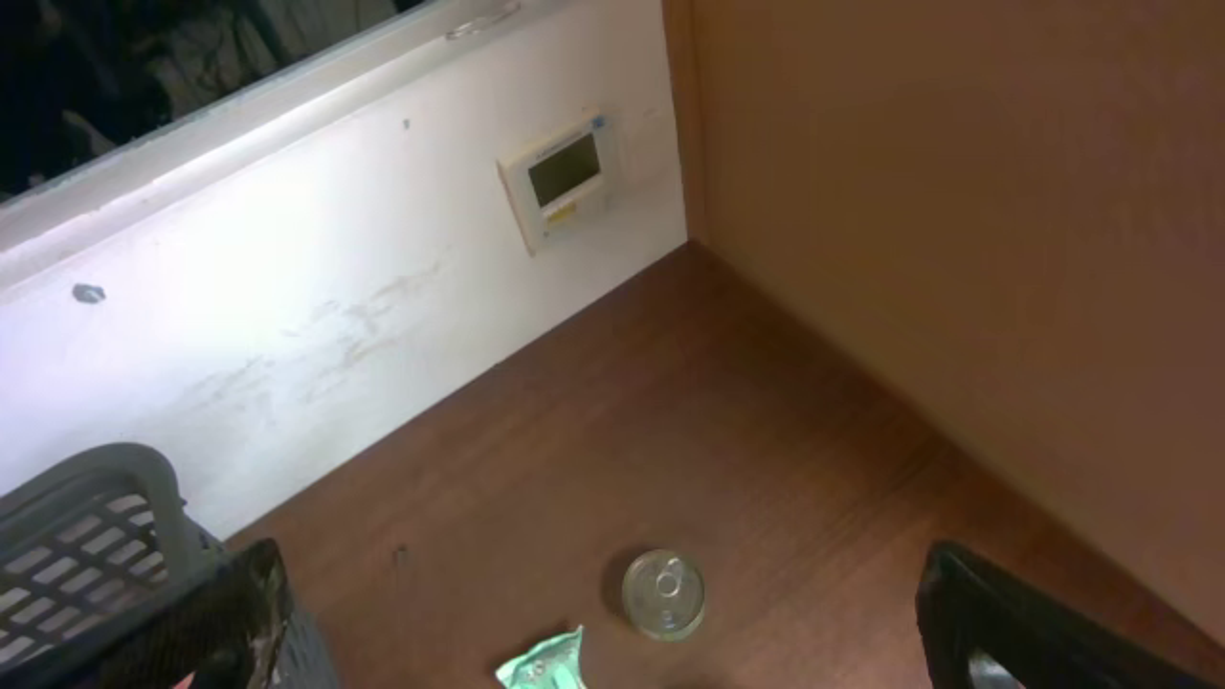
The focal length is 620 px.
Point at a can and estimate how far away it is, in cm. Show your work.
Position in the image: (663, 592)
Opposite edges: (659, 549), (665, 641)
Span in pixels = √((665 - 659)² + (641 - 549)²) = 92 px
Physical span ≈ 7.8 cm
Distance = focal length · physical span / span in pixels = 620 · 7.8 / 92 = 52.6 cm
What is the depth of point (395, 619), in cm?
61.6
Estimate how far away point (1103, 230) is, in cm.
39.1
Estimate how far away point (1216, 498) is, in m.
0.431
